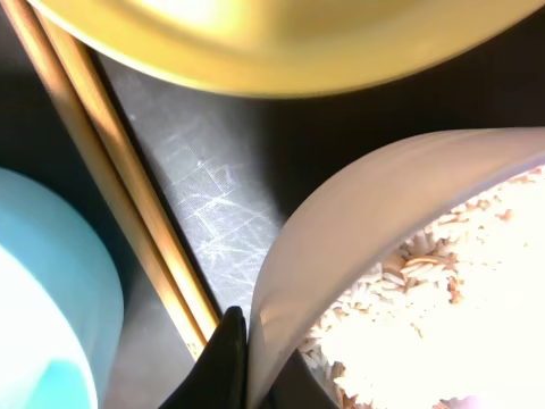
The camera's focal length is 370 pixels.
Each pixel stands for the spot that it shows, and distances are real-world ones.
### What distance separates pixel (530, 342) from pixel (451, 109)? No need to be exact.
81 millimeters

### please estimate depth for pixel (0, 63)
No need to be exact.
109 millimeters

### How far is pixel (142, 39) away from pixel (128, 280)? No need to be exact.
87 millimeters

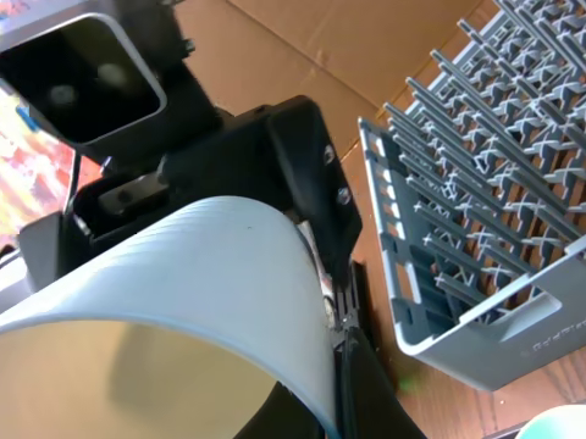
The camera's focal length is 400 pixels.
### What distance separates the grey dish rack located at (570, 328) from pixel (503, 99)? No need to be exact.
334 millimeters

### please estimate depth for pixel (181, 299)
No need to be exact.
69 millimeters

### How far is pixel (36, 74) away from pixel (222, 306)? No need to be exact.
119 millimeters

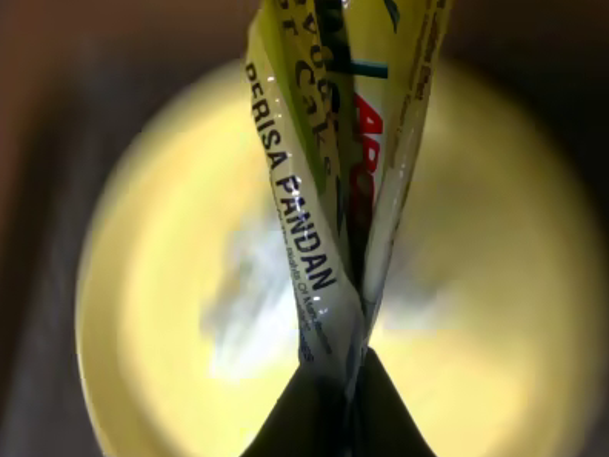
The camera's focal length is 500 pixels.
### What distance separates pixel (179, 233) from the crumpled white tissue located at (237, 297)? No need to be exact.
36 millimeters

### please estimate depth for the crumpled white tissue located at (237, 297)
No need to be exact.
205 millimeters

### How far is pixel (133, 120) away from pixel (274, 299)? No need to be exact.
109 millimeters

